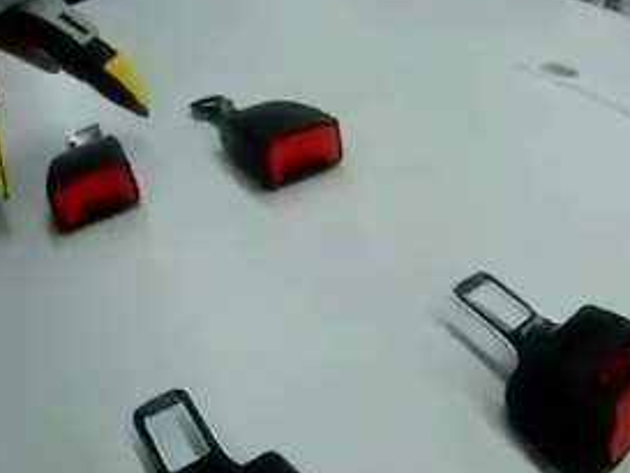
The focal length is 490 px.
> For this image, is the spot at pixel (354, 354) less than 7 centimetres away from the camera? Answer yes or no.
No
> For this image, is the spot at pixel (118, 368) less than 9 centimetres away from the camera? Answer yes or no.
No
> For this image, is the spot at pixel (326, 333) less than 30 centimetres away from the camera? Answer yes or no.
Yes
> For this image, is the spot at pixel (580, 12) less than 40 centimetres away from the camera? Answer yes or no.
No
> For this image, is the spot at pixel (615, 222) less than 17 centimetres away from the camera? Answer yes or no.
No
